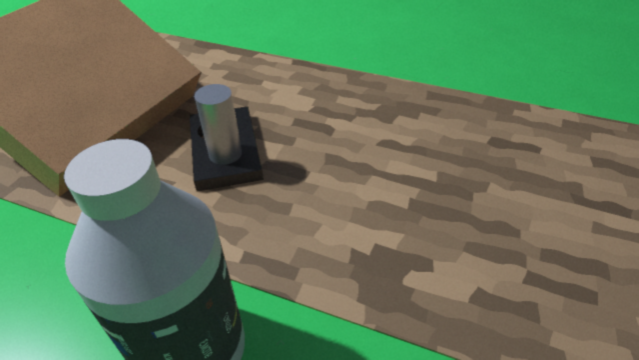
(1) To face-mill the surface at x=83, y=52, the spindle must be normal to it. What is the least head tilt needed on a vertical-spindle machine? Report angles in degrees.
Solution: 31°.
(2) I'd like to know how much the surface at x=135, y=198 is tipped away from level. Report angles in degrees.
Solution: 90°.
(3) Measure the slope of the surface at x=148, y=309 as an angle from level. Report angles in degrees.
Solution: 90°.
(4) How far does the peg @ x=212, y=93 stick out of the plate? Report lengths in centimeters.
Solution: 6 centimeters.
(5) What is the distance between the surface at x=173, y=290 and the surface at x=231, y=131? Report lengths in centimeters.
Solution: 18 centimeters.
